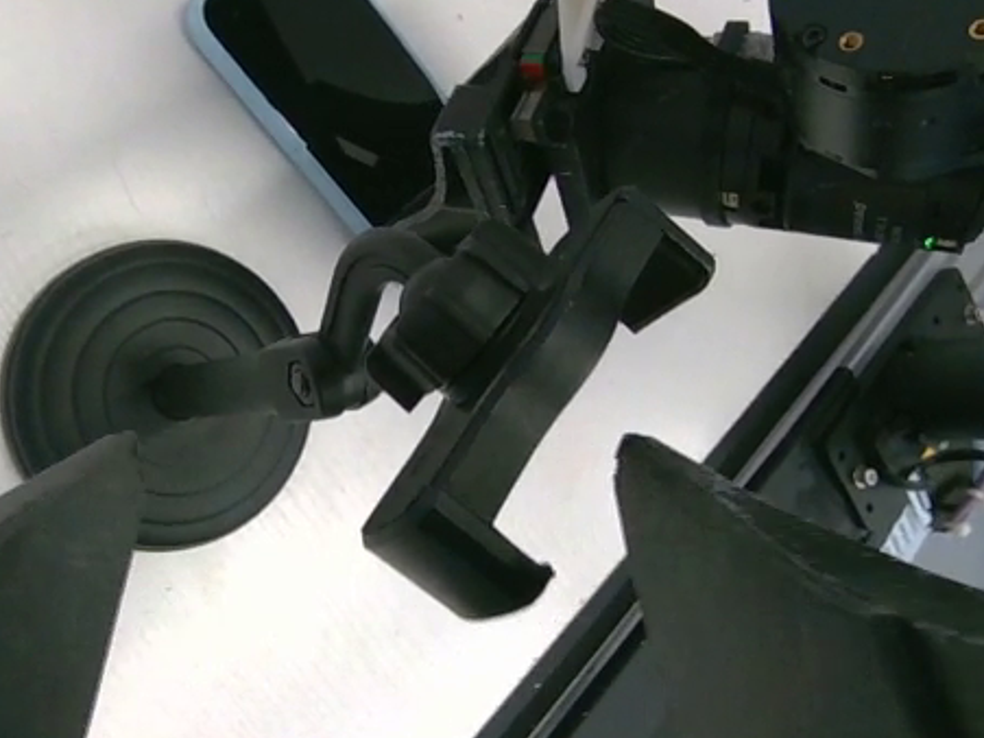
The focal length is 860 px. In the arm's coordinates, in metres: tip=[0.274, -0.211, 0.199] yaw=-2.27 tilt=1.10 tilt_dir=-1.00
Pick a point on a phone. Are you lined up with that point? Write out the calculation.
Phone: at (286, 27)
Spot straight below the gripper: (377, 455)
Offset right in the image ≈ 0.056 m, after correcting for the viewing angle (in raw pixels, the point is left of the landing spot)
Offset up in the image ≈ 0.176 m
Image right, in the arm's axes = (cos(yaw), sin(yaw)) = (cos(-2.27), sin(-2.27)) = (-0.644, -0.765)
Image up, in the arm's axes = (-sin(yaw), cos(yaw)) = (0.765, -0.644)
Move = offset right × image right + offset up × image up = 0.056 × (-0.644, -0.765) + 0.176 × (0.765, -0.644) = (0.099, -0.156) m
New position = tip + move = (0.274, -0.211) + (0.099, -0.156) = (0.373, -0.367) m
Distance to move = √(0.099² + (-0.156)²) = 0.185 m
Lined up (within 0.02 m)? 0.185 ≥ 0.02, so no
